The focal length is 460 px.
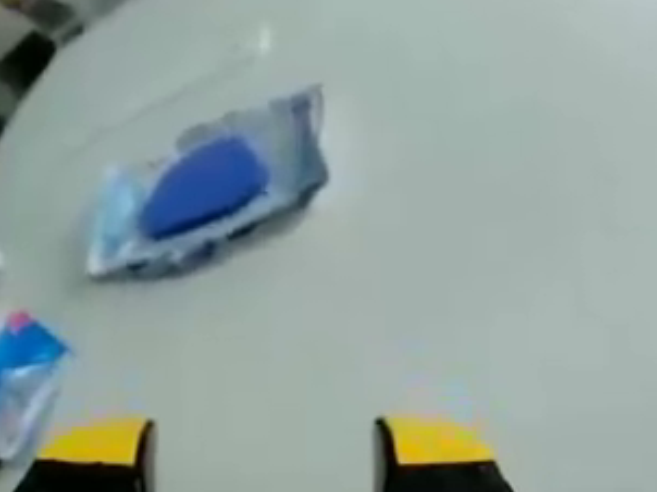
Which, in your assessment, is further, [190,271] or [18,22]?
[18,22]

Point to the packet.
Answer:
(11,369)

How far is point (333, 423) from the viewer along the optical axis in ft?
0.64

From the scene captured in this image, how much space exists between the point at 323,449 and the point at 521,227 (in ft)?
0.44

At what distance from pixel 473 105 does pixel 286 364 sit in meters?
0.18

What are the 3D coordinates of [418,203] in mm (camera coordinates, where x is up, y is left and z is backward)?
(22, -48, -240)

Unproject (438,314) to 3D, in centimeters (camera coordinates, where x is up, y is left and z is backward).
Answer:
(-3.1, -5.0, -20.4)

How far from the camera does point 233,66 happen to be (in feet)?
1.38

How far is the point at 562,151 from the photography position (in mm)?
215

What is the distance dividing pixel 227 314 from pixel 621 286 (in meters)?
0.20

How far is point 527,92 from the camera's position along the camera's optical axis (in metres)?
0.24

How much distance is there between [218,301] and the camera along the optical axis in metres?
0.27

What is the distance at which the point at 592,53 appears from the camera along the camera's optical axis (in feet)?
0.77

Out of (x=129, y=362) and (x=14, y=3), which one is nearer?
(x=129, y=362)

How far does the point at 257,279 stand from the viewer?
10.31 inches

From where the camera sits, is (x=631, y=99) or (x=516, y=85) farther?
(x=516, y=85)

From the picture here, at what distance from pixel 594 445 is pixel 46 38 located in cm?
346.6

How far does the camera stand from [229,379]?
232mm
